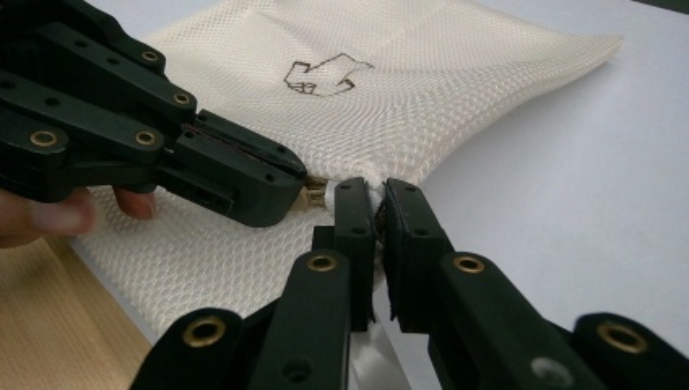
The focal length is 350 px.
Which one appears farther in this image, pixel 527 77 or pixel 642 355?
pixel 527 77

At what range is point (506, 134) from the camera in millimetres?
229

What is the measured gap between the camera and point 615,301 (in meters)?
0.164

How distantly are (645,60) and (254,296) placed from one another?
1.141 ft

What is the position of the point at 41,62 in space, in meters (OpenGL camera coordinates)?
(-0.110, 0.049, -0.128)

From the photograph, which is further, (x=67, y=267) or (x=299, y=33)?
(x=299, y=33)

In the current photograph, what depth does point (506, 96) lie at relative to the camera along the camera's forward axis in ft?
0.593

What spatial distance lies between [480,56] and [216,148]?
243mm

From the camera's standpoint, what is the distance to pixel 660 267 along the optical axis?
0.175 m

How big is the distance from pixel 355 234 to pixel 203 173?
0.069 m

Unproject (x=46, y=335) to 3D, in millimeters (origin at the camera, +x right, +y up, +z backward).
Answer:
(-136, -64, -161)

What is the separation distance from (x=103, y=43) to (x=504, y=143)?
217 millimetres

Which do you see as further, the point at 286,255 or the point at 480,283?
the point at 286,255

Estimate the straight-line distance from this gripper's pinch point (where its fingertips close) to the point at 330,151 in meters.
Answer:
0.045

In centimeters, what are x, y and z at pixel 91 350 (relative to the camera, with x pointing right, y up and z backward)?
(-11.3, -6.9, -15.7)

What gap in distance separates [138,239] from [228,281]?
0.189ft

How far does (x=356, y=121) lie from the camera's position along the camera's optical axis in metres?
0.179

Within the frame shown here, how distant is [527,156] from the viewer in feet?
0.714

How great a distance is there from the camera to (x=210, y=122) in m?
0.140

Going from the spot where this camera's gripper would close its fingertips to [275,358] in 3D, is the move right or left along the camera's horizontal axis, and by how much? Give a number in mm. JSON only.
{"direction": "left", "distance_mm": 19}

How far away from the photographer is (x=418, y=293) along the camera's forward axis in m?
0.080

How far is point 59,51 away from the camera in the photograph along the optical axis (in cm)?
12.5

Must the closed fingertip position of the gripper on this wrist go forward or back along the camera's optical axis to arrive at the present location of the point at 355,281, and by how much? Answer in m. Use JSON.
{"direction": "back", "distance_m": 0.032}

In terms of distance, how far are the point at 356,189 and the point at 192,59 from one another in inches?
9.19

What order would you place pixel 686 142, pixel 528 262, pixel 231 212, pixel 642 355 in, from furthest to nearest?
pixel 686 142 > pixel 528 262 > pixel 231 212 > pixel 642 355

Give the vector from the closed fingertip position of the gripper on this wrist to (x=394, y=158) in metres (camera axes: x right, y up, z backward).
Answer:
(0.012, 0.023, -0.030)

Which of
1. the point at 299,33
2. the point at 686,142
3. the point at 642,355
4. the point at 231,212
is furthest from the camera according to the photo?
the point at 299,33
